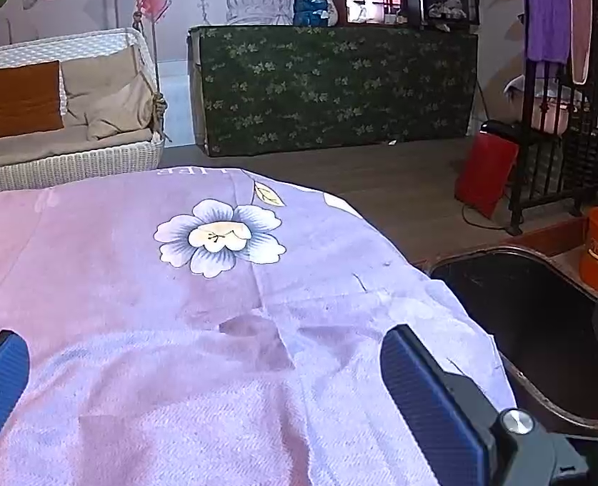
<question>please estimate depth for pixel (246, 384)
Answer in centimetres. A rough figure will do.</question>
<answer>Roughly 25 cm.</answer>
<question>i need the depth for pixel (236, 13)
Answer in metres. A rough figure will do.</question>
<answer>Depth: 2.50 m.</answer>
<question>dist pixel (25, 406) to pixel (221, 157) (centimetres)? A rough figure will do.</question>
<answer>Around 230 cm.</answer>
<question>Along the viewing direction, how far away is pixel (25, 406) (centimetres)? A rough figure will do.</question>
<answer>Maybe 23 cm.</answer>
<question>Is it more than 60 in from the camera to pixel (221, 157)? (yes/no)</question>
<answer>yes</answer>
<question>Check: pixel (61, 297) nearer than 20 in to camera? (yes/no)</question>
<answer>yes</answer>
